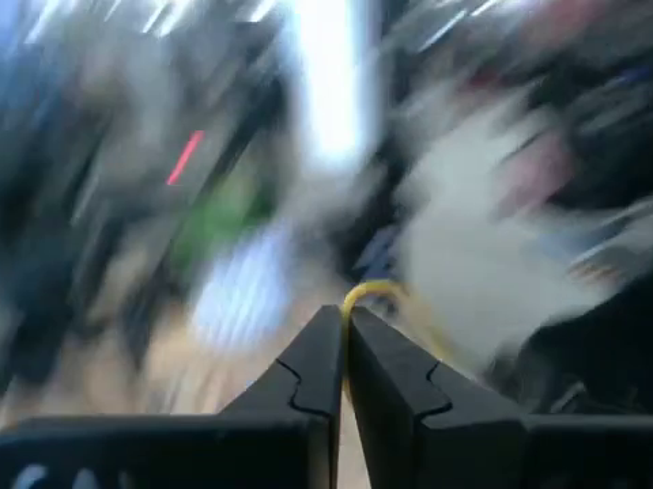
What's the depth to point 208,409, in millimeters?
Looks like 416 mm.
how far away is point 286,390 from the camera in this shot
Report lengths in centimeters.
6.4 cm, roughly.
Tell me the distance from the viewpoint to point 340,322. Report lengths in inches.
Looks like 3.7 in.
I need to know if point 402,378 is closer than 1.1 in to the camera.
Nope
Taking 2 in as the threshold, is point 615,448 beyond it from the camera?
Nope
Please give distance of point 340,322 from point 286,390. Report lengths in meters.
Around 0.032 m.
